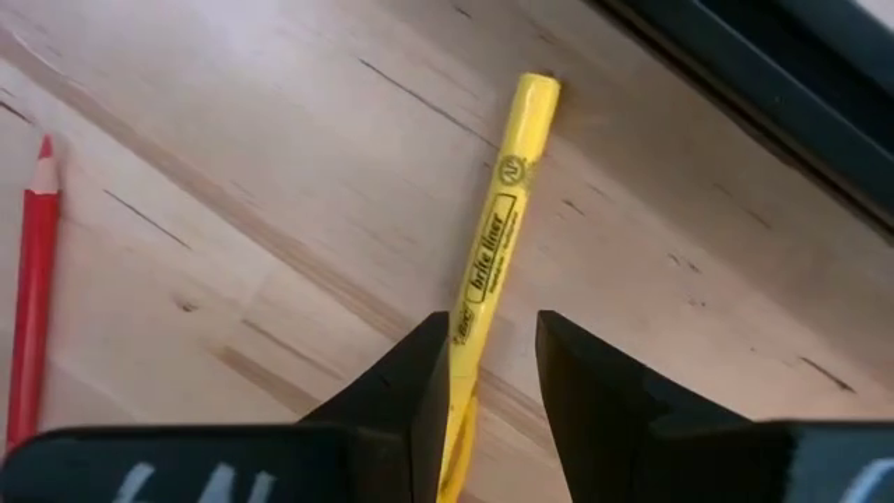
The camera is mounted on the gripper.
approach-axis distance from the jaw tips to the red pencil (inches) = 1.2
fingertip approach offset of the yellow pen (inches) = 0.4
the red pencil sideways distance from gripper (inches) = 5.1 left
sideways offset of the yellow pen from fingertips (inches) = 0.3 right
